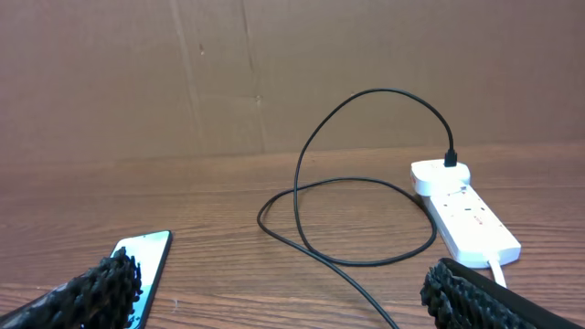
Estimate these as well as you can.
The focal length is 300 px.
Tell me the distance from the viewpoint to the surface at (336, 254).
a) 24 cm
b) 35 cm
b)
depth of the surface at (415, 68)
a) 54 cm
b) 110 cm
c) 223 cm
a)
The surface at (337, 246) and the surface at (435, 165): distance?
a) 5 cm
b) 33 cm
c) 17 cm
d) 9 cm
c)
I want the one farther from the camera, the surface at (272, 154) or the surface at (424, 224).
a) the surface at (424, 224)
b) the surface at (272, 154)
b)
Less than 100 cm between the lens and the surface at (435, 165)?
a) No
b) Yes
b)
